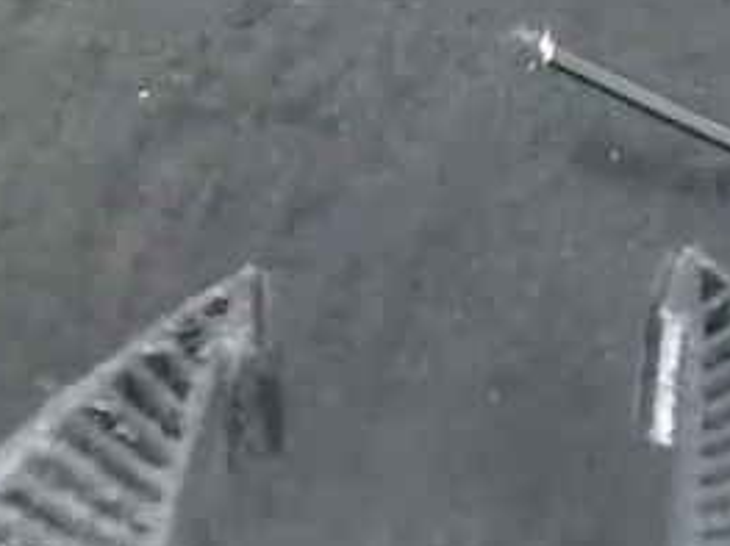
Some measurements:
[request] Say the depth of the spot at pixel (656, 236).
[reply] 0.185m
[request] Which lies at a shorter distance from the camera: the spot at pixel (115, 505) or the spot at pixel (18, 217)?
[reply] the spot at pixel (115, 505)
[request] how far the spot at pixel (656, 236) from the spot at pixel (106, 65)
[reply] 0.087m
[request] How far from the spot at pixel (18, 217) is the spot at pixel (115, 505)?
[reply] 0.092m
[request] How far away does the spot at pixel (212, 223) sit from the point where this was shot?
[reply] 0.185m
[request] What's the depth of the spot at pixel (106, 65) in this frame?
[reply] 0.191m
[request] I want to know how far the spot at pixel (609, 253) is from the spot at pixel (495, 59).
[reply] 0.035m
